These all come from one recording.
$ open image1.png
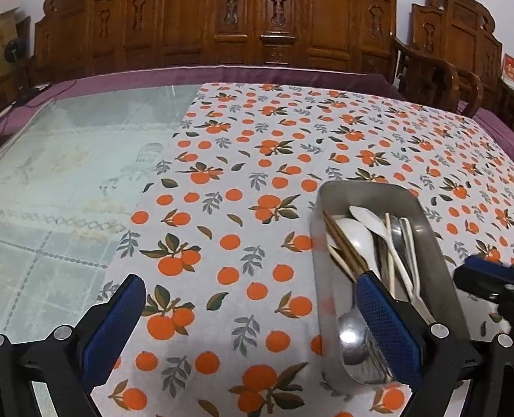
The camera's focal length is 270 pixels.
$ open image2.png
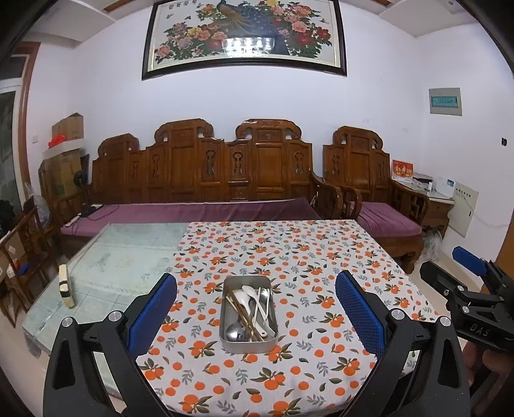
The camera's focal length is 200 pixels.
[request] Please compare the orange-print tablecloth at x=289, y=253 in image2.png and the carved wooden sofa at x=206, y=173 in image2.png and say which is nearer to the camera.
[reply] The orange-print tablecloth.
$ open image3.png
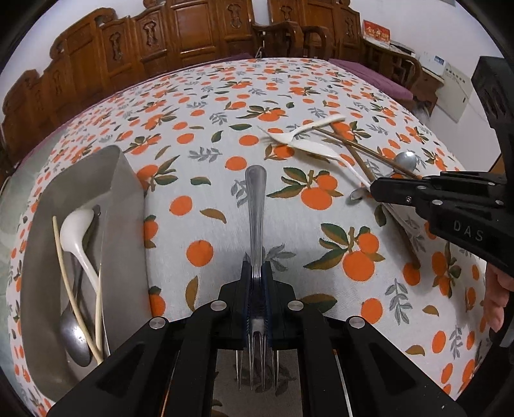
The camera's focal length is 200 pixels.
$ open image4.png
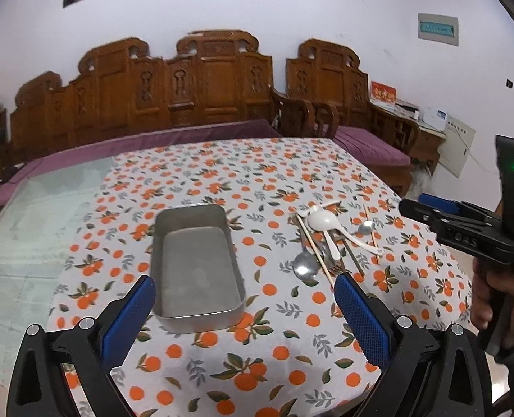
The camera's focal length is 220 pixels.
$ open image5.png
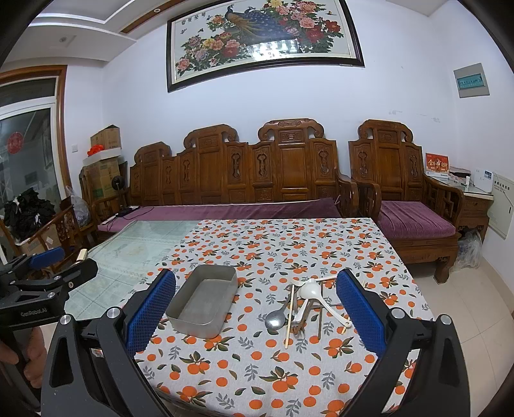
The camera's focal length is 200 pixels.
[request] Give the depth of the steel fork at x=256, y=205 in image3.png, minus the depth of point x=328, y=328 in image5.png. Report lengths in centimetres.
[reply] -19.5 cm.
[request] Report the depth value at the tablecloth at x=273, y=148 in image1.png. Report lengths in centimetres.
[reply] 42.0 cm.
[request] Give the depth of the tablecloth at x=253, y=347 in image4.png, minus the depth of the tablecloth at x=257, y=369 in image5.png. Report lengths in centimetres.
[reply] -4.0 cm.
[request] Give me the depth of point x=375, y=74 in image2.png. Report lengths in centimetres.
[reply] 124.4 cm.
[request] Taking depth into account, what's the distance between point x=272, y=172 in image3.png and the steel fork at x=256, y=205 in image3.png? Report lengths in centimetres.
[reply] 4.4 cm.
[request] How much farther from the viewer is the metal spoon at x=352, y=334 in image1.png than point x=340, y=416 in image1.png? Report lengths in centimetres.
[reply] 4.4 cm.
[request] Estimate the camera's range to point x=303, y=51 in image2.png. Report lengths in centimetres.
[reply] 118.6 cm.
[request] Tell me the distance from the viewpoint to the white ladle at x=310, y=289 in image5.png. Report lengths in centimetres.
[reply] 45.2 cm.
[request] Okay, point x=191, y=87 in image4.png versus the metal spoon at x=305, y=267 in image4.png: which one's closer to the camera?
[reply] The metal spoon at x=305, y=267 in image4.png.
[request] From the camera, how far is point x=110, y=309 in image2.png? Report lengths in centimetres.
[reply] 41.1 cm.
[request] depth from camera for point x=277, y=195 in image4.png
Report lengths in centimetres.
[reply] 51.4 cm.
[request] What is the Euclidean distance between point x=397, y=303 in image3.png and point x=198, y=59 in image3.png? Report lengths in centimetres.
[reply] 125.5 cm.
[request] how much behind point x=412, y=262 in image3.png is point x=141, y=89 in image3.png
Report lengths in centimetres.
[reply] 24.0 cm.
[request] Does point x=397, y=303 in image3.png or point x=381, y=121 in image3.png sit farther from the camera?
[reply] Point x=381, y=121 in image3.png.
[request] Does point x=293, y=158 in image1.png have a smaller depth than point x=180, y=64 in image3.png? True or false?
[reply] True.
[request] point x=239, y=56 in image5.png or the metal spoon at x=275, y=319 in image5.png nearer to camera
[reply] The metal spoon at x=275, y=319 in image5.png.
